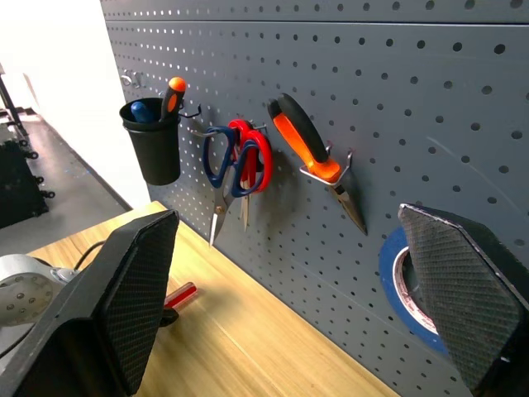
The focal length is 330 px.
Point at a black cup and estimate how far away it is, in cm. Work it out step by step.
Position in the image: (154, 140)
Edge pixels: (142, 98), (174, 180)
Span in pixels = √((174 - 142)² + (180 - 98)²) = 88 px
Physical span ≈ 13.1 cm
Distance from the camera = focal length × physical span / span in pixels = 330 × 13.1 / 88 = 49.1 cm
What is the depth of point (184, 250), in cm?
66.2
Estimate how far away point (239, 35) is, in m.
0.35
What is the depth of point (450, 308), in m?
0.08
